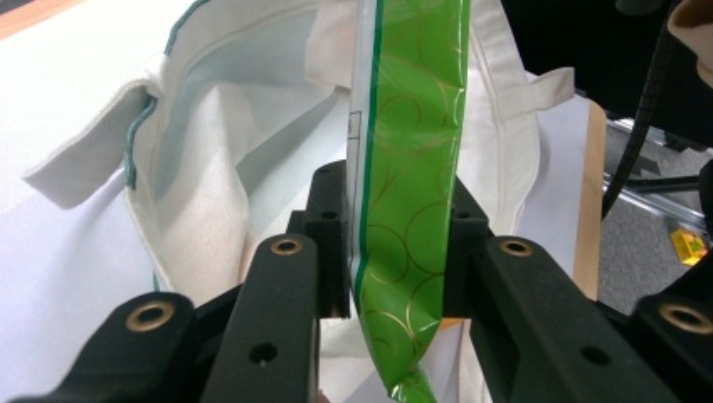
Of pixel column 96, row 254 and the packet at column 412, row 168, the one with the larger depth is pixel column 96, row 254.
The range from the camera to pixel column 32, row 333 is 20cm.
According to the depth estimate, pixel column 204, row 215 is 17cm from the camera.
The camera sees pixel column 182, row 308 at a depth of 6cm.
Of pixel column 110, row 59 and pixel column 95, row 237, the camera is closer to pixel column 95, row 237.
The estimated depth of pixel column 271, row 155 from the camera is 28cm.
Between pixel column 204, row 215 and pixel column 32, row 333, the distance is 12cm.
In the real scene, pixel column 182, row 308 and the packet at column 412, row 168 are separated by 5cm, point to point.
